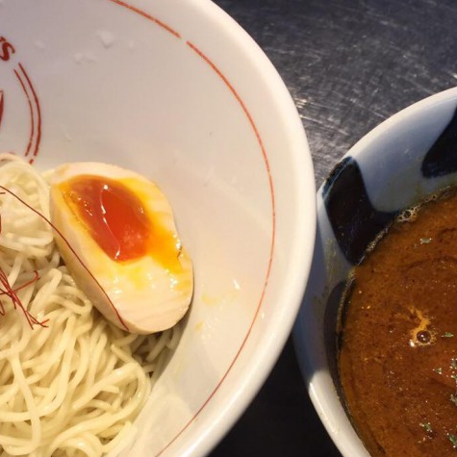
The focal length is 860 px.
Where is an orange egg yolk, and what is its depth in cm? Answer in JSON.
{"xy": [115, 217], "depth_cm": 24.1}
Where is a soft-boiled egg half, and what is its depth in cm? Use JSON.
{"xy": [121, 244], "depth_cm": 23.9}
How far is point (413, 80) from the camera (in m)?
0.336
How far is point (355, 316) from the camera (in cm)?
24.4
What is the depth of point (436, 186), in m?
0.261
